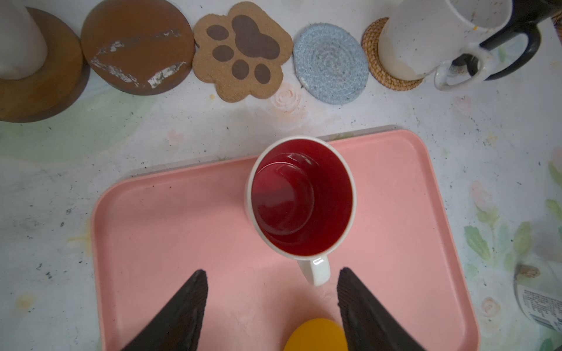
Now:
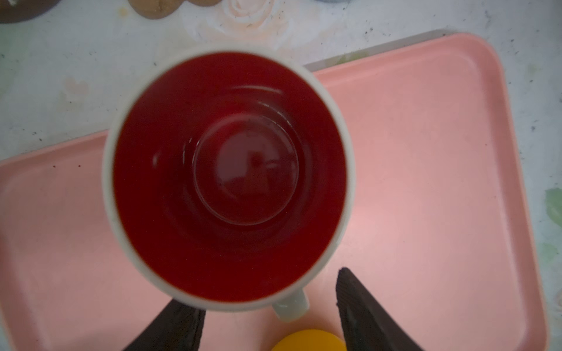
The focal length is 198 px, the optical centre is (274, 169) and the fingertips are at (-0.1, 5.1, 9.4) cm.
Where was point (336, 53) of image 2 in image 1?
[335, 132]
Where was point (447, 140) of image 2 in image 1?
[401, 189]
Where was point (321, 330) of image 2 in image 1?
[325, 319]
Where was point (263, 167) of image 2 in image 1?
[291, 197]
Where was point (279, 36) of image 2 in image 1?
[302, 119]
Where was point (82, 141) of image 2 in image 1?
[176, 172]
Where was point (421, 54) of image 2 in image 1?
[383, 138]
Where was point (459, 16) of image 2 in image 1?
[402, 119]
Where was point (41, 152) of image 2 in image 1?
[148, 177]
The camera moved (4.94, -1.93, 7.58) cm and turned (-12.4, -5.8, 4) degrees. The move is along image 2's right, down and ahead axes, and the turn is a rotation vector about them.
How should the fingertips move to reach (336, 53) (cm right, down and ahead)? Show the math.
Same point in image 1: (335, 132)
Lens distortion: small, but non-square pixels can throw off triangulation
Estimated depth ≈ 15.2 cm
Right of the camera ≈ 4.8 cm
Down from the camera ≈ -8.3 cm
From the fingertips = (right, down, depth) - fingertips = (4.8, -8.3, 15.2) - (-0.1, 5.1, 9.4) = (4.9, -13.4, 5.8) cm
Between the fingers? no
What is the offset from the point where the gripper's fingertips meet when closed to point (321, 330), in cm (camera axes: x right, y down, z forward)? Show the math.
Same point in image 1: (325, 319)
Lens distortion: small
With the camera's turn undone = (325, 319) rotated by (12.4, 5.8, -4) degrees = (347, 260)
Shift in y = 260 - 330 = -70 px
Pixels from centre = 260 - 169 = 91 px
Depth = (focal length * move down - pixels from centre * move ahead) / shift = (198 * (-1.93) - 91 * 7.58) / (-70) = (-382.14 - 689.78) / (-70) = -1071.92 / (-70) = 15.3 cm
Right of the camera ≈ 3.7 cm
Down from the camera ≈ 11.7 cm
From the fingertips = (right, down, depth) - fingertips = (3.7, 11.7, 15.3) - (-0.1, 5.1, 9.4) = (3.8, 6.6, 5.9) cm
Between the fingers? no
